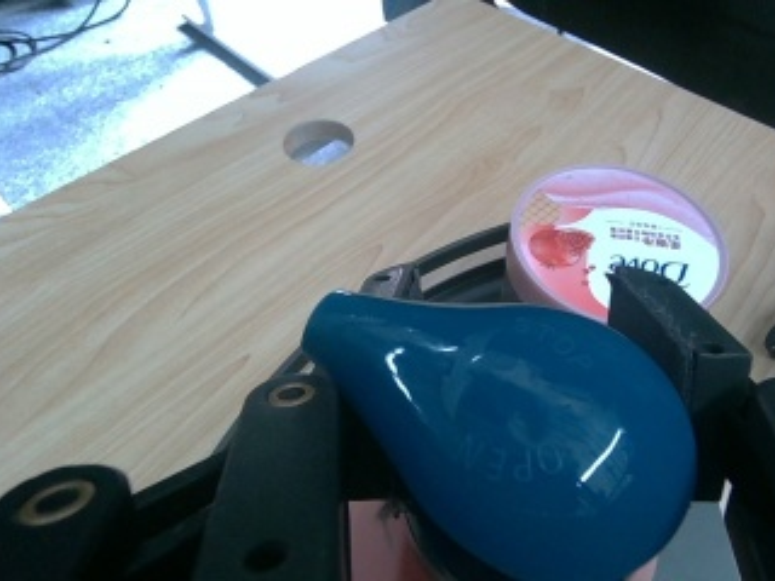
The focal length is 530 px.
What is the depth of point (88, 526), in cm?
5.2
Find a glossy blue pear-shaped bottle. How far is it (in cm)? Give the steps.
Location: (521, 412)
Edges: (375, 432), (694, 453)
Apparent size = sqrt((694 - 375)^2 + (453 - 432)^2) = 320 px
Physical size ≈ 4.5 cm
Distance from the camera = focal length * physical size / apparent size = 530 * 4.5 / 320 = 7.5 cm
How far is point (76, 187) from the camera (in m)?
0.334
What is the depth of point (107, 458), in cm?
23.4
